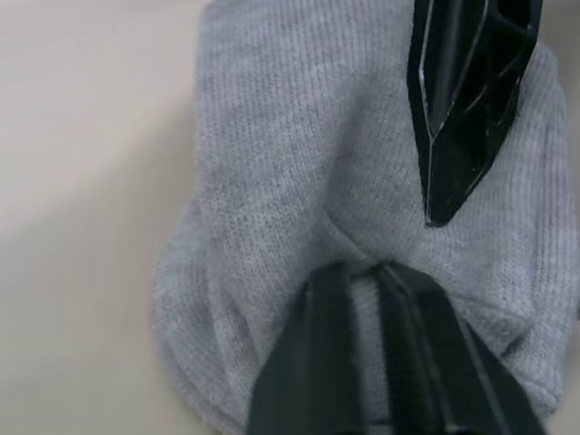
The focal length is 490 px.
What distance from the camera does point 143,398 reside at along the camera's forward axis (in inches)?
3.81

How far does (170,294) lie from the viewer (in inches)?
4.03

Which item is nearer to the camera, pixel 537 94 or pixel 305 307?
pixel 305 307

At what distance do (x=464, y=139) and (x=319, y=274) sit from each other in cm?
4.4

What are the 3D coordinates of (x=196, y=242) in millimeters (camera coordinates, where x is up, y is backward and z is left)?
(-5, -104, 20)

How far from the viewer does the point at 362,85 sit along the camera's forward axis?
0.095 meters

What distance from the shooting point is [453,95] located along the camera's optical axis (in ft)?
0.318

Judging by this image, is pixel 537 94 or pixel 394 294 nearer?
pixel 394 294

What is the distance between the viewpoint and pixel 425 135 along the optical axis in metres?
0.101

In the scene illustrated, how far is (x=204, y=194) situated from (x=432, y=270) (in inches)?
1.93

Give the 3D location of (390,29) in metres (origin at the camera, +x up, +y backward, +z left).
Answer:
(0.037, -0.096, -0.020)

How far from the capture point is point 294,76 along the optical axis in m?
0.092

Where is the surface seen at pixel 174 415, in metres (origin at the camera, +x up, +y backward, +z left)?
(-0.039, -0.094, 0.023)

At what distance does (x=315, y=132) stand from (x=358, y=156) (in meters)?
0.014

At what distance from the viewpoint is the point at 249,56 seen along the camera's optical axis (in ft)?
0.308

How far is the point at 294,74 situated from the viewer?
9.2cm

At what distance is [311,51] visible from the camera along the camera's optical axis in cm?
9.4

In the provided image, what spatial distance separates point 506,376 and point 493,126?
2.32 inches

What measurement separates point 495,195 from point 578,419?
0.155 feet

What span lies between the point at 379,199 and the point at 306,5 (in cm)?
4.1
